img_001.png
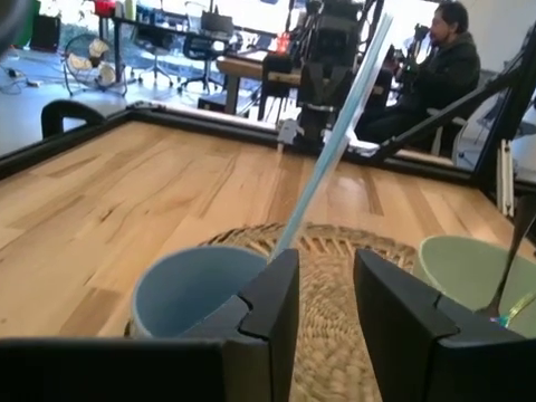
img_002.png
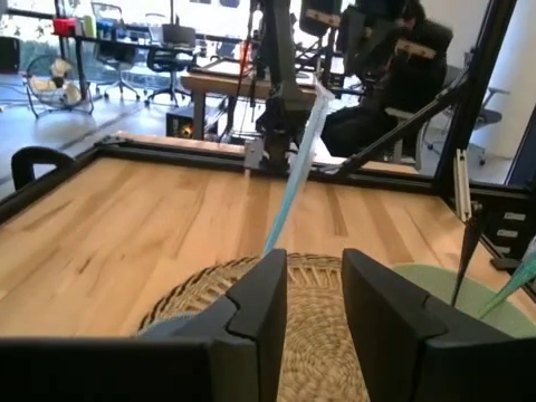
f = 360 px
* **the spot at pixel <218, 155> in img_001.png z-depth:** 65.7 cm
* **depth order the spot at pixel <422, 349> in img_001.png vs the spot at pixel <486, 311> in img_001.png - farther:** the spot at pixel <486, 311> in img_001.png
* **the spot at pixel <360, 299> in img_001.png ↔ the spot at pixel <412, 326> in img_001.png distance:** 3.1 cm
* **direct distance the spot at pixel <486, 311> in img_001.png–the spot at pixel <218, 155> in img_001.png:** 48.9 cm
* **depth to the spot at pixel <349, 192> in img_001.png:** 59.6 cm
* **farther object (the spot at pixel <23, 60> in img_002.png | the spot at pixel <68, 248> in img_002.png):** the spot at pixel <23, 60> in img_002.png
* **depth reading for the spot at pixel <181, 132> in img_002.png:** 263.0 cm
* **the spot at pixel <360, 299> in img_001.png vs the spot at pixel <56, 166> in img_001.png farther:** the spot at pixel <56, 166> in img_001.png
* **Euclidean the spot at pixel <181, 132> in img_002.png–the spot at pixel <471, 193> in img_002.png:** 221.0 cm
